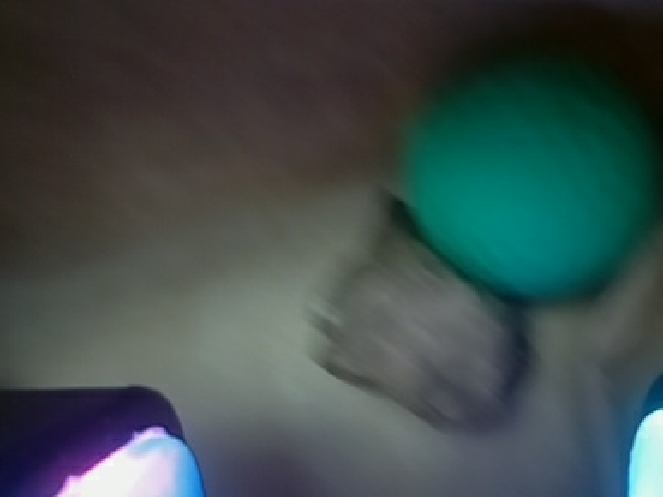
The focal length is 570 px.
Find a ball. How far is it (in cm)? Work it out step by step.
Position in the image: (535, 160)
Endpoints: (447, 86), (623, 262)
Size in the image = √((623 − 447)² + (262 − 86)²) = 249 px
Physical size ≈ 4.0 cm
Distance = focal length × physical size ÷ size in the image = 570 × 4.0 ÷ 249 = 9.2 cm
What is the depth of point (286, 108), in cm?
10.5
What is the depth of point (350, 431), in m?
0.104
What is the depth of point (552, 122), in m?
0.087
